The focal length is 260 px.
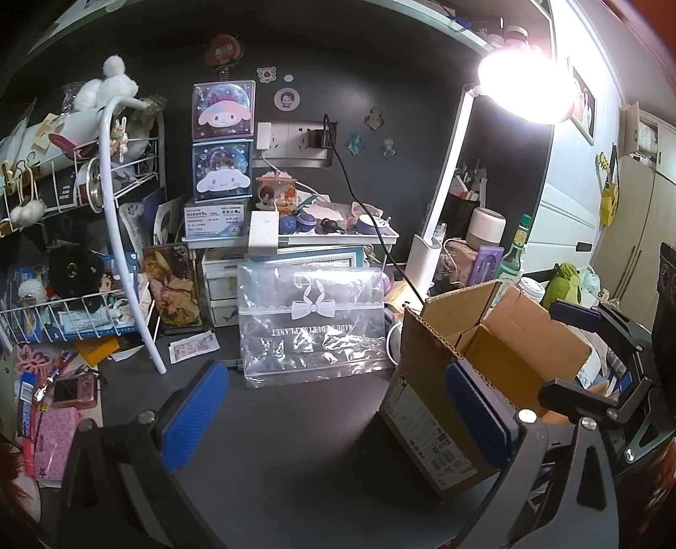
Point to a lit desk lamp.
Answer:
[524,85]

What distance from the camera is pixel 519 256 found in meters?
0.439

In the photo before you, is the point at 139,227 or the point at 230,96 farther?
the point at 139,227

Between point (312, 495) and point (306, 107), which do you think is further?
point (306, 107)

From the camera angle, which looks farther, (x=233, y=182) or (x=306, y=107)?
(x=306, y=107)

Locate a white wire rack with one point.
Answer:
(85, 211)

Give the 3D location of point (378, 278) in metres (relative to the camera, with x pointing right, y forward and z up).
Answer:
(0.066, 0.409, 0.012)

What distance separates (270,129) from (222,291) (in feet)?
0.994

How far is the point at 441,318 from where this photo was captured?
241mm

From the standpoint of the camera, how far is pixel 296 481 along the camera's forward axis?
21.6 centimetres

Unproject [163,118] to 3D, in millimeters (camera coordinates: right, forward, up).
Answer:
(-312, 313, 301)

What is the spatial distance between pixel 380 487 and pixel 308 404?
0.140 metres

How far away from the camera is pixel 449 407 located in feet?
0.602

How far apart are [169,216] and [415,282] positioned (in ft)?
1.541

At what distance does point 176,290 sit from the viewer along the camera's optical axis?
1.134 ft

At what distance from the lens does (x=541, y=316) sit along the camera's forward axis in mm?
243

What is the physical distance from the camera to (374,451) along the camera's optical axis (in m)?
0.257

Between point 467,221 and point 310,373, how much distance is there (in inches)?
20.66

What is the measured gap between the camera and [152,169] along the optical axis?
33.9 cm
